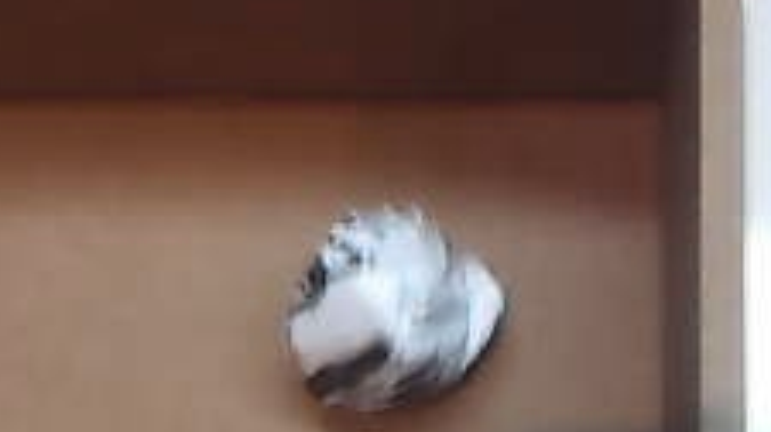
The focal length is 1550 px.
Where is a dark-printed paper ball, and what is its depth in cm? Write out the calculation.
Location: (392, 310)
Edges: (320, 403), (451, 240)
Size in pixels = √((451 - 320)² + (403 - 240)²) = 209 px
Actual size ≈ 3.2 cm
Distance = focal length × actual size / size in pixels = 1550 × 3.2 / 209 = 23.7 cm
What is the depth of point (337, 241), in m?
0.239
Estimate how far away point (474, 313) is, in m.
0.238
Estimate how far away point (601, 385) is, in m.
0.245
